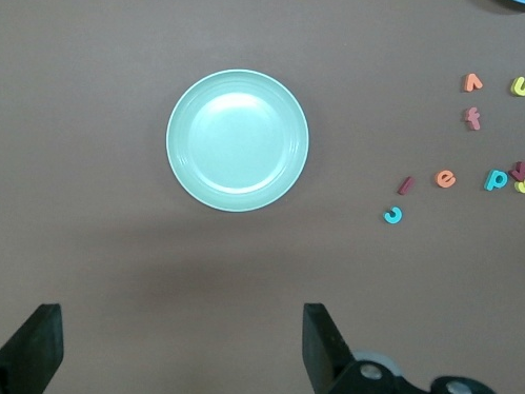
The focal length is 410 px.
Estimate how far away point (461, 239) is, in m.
0.61
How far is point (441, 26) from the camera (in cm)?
57.8
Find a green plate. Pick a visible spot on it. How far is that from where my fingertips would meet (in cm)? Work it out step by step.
Where the fingertips would meet: pixel (183, 312), depth ≈ 16.4 cm
Green plate: pixel (238, 132), depth ≈ 58.4 cm
Forward = object depth - fingertip depth = 58.4 - 16.4 = 42.0 cm
Right of the fingertips ≈ 5.1 cm
Down from the fingertips ≈ -10.0 cm
Distance = √(forward² + right² + down²) = √(42.0² + 5.1² + (-10.0)²) = 43.5 cm
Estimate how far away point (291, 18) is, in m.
0.58
